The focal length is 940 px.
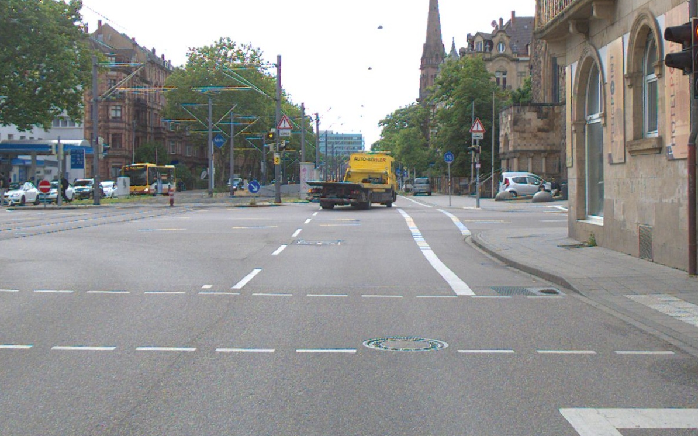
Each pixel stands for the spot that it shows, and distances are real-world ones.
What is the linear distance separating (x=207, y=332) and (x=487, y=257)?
11.1 meters

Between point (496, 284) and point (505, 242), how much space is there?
8279mm

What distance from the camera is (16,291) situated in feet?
39.6

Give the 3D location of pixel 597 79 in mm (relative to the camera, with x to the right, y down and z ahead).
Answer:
(5430, -2889, 20347)

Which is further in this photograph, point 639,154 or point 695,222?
point 639,154

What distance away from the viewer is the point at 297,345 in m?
8.40

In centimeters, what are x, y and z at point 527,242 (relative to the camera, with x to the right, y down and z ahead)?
(404, 53, 2128)

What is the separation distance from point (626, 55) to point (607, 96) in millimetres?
1803

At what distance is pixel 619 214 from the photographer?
17536mm

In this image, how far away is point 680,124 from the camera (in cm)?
1408

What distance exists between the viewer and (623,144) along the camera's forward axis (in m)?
17.2

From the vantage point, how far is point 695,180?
13375 mm

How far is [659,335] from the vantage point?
8.99 metres

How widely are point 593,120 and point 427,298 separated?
995 centimetres

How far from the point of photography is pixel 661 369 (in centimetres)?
733

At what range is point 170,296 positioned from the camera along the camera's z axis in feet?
38.8

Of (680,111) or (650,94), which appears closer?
(680,111)

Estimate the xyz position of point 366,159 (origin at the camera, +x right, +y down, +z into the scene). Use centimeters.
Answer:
(90, -290, 4875)

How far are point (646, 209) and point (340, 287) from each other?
605 centimetres

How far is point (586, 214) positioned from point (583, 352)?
523 inches

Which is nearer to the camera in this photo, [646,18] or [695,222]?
[695,222]

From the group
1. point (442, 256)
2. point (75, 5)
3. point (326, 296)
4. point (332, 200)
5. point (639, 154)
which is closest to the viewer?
point (326, 296)

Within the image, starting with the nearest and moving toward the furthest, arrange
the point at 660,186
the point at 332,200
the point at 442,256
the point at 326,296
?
the point at 326,296 < the point at 660,186 < the point at 442,256 < the point at 332,200
